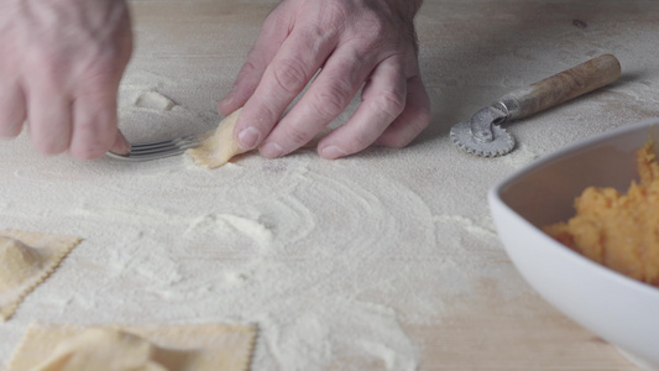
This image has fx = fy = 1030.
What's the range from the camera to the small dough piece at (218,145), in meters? It's 0.632 m away.
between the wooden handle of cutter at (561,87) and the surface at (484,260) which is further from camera The wooden handle of cutter at (561,87) is more distant.
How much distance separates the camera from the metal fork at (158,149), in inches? Around 24.8 in.
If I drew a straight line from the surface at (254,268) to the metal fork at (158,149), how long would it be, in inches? 5.3 in
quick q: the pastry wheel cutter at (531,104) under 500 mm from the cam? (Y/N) N
